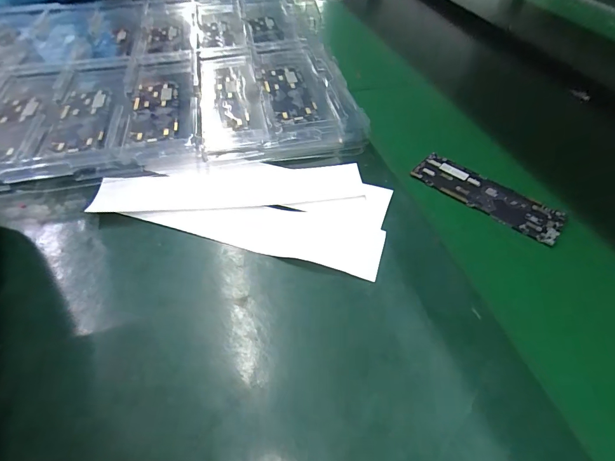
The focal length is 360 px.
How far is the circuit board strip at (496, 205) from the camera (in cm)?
30.6
